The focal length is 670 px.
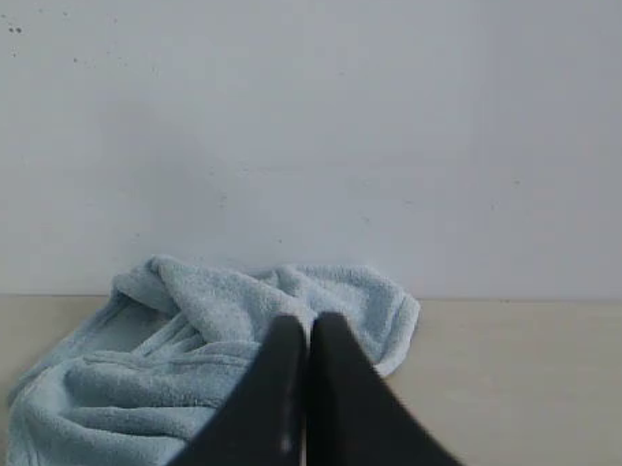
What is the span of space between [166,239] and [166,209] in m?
0.04

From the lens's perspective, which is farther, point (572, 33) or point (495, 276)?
point (495, 276)

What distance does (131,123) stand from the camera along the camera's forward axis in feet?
2.25

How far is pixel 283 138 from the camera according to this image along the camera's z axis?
662mm

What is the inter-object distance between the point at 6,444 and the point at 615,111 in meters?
0.57

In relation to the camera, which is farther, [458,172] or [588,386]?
[458,172]

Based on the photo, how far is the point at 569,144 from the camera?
1.999 ft

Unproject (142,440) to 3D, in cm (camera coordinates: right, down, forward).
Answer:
(-12.2, 15.0, 50.5)

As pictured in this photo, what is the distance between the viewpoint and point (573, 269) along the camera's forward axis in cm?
66.8

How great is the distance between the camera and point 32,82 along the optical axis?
0.68m

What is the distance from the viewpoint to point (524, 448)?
1.564ft

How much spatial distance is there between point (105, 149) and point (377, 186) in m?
0.29

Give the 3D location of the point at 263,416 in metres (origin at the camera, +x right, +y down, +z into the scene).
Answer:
(-0.006, 0.022, 0.084)

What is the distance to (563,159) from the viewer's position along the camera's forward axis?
2.022ft

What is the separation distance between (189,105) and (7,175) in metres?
0.23

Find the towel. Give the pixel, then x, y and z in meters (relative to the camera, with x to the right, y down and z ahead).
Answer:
(137, 388), at (-0.142, 0.126, 0.564)

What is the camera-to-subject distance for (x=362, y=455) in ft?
0.25
